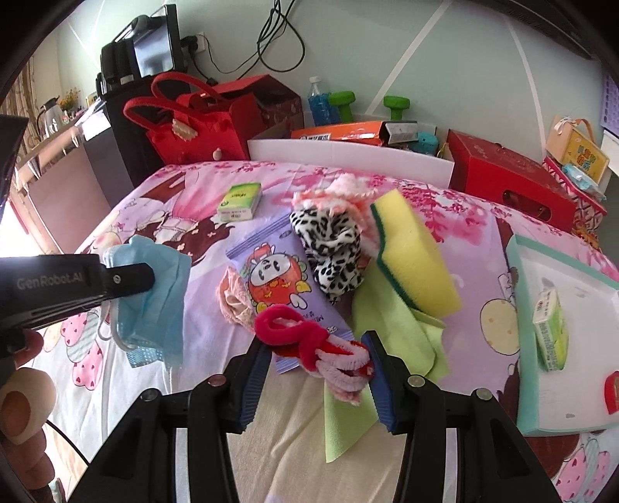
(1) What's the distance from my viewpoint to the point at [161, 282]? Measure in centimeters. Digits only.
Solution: 12.9
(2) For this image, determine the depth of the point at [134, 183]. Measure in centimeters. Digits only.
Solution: 49.6
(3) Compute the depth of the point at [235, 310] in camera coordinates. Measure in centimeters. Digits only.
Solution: 19.1
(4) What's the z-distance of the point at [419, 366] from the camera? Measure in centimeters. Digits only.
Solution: 13.8
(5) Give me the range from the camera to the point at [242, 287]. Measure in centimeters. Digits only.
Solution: 17.8
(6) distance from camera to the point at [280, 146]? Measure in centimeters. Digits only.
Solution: 42.2
